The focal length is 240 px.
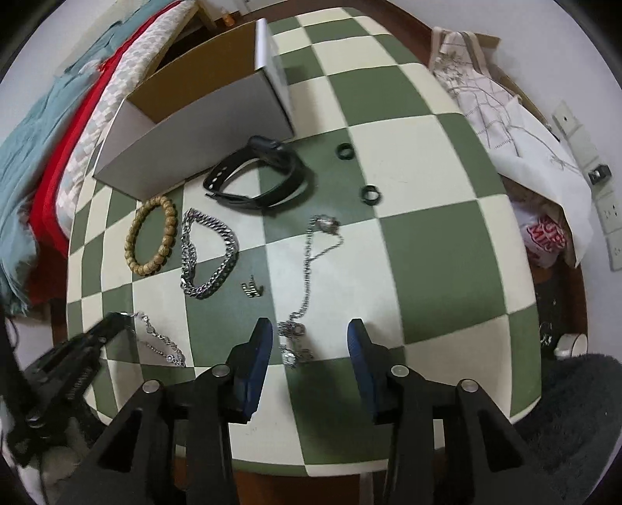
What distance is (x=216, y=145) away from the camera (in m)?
0.162

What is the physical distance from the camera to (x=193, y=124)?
0.134 metres

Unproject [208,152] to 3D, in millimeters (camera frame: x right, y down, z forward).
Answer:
(-83, -91, 168)

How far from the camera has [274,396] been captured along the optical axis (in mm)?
143

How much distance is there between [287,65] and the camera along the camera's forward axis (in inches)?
7.77

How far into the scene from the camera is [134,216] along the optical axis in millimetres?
207

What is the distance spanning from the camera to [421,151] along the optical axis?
14.8cm

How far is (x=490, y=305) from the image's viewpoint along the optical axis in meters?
0.121

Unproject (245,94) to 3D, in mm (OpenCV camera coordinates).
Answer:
(-41, -109, 121)

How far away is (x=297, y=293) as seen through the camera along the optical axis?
151mm

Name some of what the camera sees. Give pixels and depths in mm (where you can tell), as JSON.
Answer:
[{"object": "thin silver necklace", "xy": [307, 272]}, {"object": "small gold earring", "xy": [252, 289], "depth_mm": 157}, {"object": "white cloth bag", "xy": [505, 109]}]

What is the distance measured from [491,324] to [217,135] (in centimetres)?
23.3

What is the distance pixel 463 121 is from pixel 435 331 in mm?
170

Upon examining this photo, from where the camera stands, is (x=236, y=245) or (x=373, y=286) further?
(x=236, y=245)

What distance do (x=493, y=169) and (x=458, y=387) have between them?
0.533 feet

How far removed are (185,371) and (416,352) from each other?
17.2cm

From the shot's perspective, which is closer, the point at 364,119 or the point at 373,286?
the point at 373,286

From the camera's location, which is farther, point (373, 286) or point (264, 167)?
point (264, 167)
